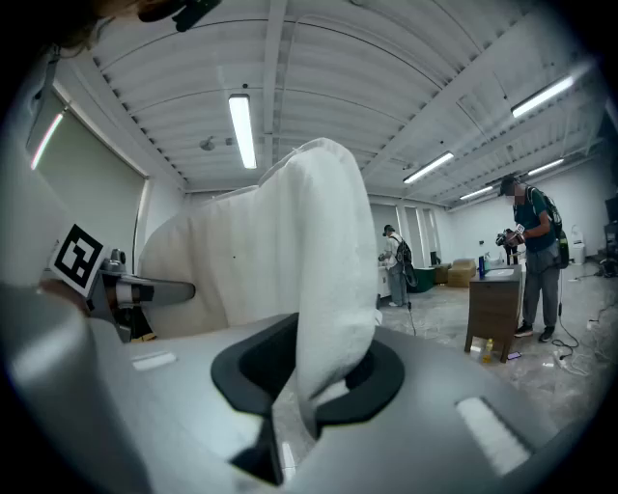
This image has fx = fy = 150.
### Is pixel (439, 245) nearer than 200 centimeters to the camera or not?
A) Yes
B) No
B)

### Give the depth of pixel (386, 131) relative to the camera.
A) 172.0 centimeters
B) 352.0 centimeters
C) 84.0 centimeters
A)

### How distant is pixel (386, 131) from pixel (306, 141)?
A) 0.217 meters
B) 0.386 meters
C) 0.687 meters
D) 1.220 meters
D)

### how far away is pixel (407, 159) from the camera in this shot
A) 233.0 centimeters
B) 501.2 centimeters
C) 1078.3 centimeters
A)

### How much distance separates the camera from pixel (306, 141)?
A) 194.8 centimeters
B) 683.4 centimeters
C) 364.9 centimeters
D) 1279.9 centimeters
A)

